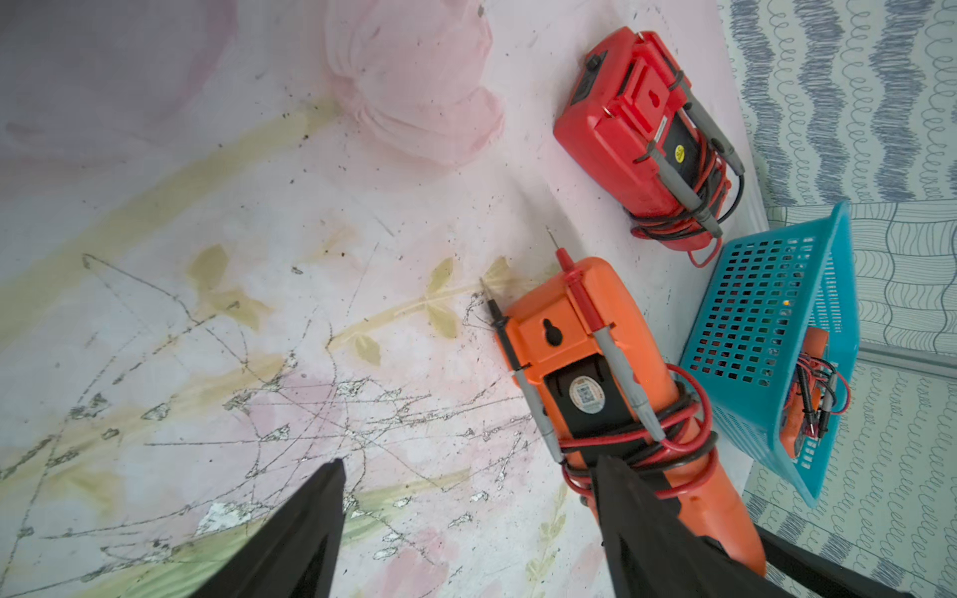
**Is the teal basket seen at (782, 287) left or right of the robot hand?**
right

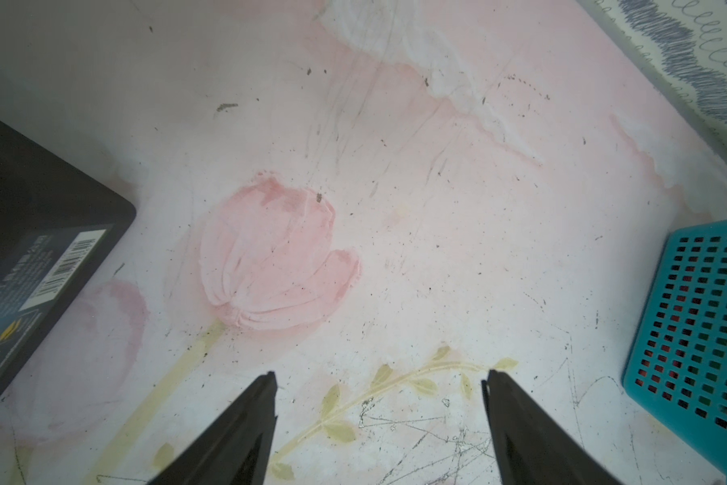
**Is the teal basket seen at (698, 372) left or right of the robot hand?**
right

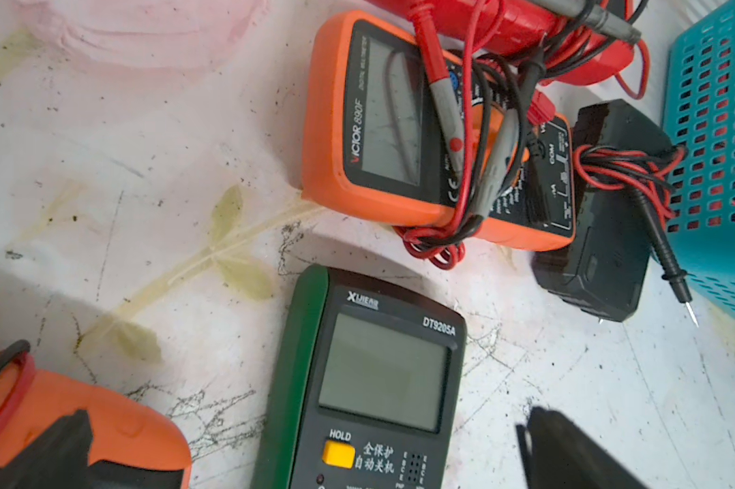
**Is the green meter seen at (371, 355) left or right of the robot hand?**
right

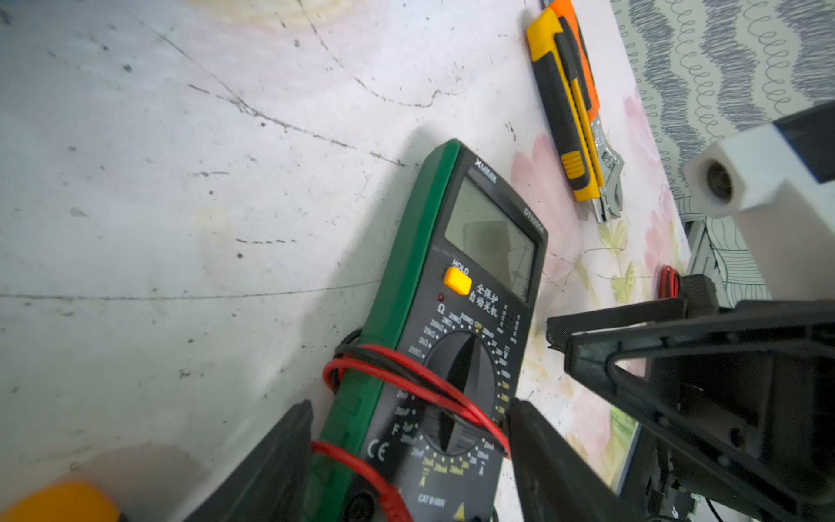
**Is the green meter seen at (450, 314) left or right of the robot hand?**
right

